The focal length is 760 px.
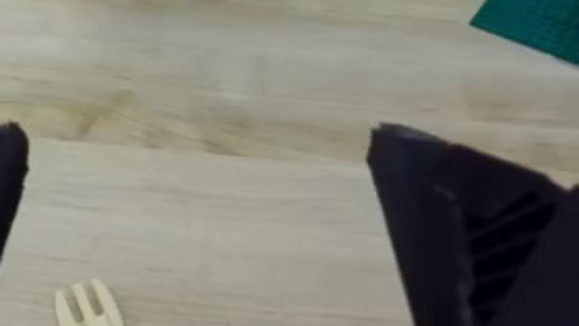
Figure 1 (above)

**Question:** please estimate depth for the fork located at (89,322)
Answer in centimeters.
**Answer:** 31.6

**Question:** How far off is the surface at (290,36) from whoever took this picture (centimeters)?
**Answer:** 48.4

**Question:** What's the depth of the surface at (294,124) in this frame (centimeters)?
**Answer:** 42.4

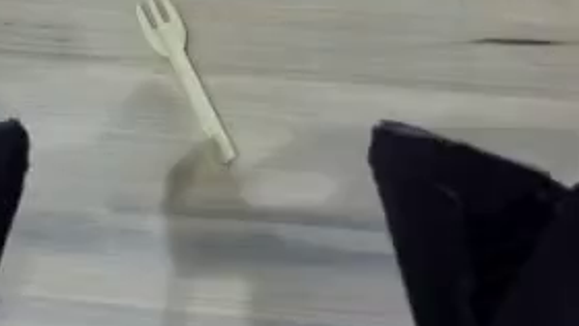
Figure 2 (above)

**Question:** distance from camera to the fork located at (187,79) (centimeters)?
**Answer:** 45.8

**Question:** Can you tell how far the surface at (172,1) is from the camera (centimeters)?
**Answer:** 46.1

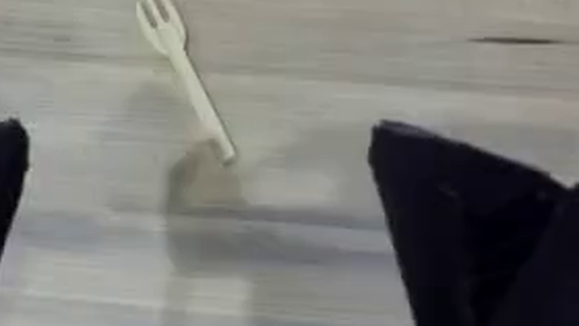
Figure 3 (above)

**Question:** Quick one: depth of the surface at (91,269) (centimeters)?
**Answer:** 45.9

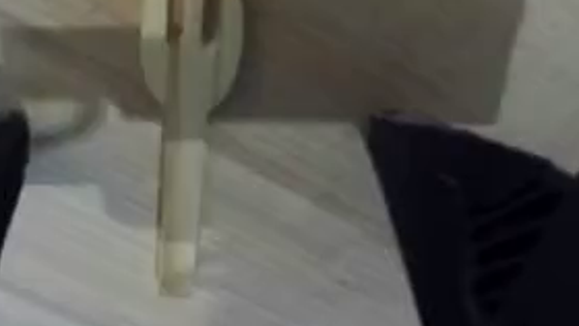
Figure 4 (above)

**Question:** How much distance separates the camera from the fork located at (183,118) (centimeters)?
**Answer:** 19.4

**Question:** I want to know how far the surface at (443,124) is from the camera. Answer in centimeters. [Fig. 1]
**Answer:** 43.8

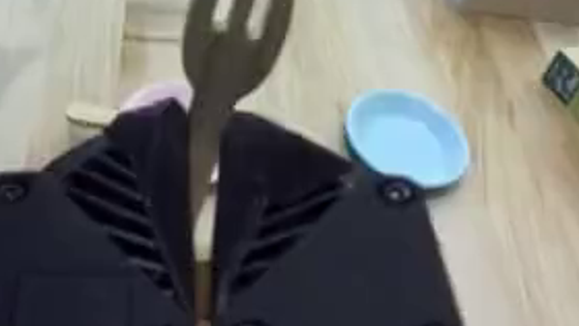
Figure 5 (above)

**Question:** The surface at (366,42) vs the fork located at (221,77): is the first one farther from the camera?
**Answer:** yes

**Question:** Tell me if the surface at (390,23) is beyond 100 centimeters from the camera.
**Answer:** no

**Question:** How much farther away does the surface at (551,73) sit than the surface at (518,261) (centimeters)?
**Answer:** 11.0

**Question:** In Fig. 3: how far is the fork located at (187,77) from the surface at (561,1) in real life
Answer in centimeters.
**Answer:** 23.4

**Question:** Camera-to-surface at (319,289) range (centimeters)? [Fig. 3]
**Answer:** 46.9

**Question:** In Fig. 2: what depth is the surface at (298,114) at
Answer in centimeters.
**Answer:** 46.8

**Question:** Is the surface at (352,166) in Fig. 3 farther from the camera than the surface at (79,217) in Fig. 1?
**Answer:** yes

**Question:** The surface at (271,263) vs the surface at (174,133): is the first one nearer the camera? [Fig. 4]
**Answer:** no

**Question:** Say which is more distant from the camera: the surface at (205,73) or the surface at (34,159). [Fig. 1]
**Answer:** surface at (205,73)

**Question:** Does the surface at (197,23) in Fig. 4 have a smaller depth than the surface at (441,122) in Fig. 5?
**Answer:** yes

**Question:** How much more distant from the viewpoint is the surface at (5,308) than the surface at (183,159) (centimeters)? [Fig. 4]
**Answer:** 4.4

